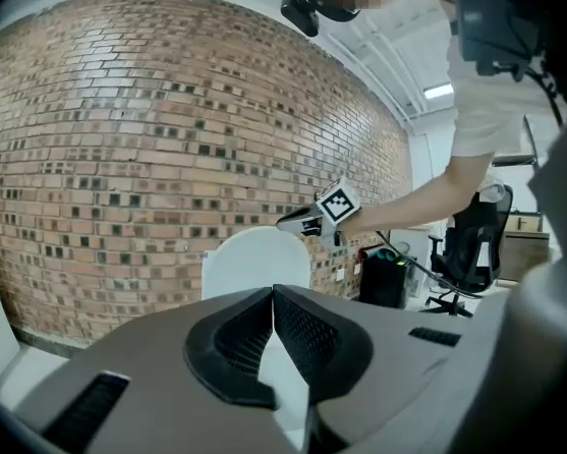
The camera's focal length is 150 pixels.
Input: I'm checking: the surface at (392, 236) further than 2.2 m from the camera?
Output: no
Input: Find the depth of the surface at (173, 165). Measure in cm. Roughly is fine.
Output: approximately 52 cm
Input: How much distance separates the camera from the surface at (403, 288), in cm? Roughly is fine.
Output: approximately 109 cm
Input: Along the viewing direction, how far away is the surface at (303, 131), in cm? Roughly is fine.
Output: approximately 86 cm
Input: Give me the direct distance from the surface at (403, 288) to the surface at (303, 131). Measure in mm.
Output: approximately 1442 mm
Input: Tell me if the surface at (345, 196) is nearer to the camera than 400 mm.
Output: yes
